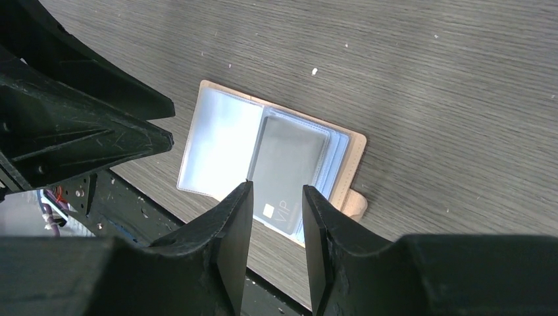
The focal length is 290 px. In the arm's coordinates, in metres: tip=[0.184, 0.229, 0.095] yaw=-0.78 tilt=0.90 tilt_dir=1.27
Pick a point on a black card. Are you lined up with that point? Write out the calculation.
Black card: at (291, 143)
Going straight down, the gripper lands at: (325, 172)
Offset right in the image ≈ -0.027 m
Offset up in the image ≈ 0.021 m
Image right, in the arm's axes = (cos(yaw), sin(yaw)) = (cos(-0.78), sin(-0.78)) = (0.711, -0.703)
Image up, in the arm's axes = (-sin(yaw), cos(yaw)) = (0.703, 0.711)
Move = offset right × image right + offset up × image up = -0.027 × (0.711, -0.703) + 0.021 × (0.703, 0.711) = (-0.004, 0.034) m
Goal = tip + move = (0.184, 0.229) + (-0.004, 0.034) = (0.180, 0.263) m
Length of the move = √((-0.004)² + 0.034²) = 0.034 m
Lined up (within 0.02 m)? 0.034 ≥ 0.02, so no
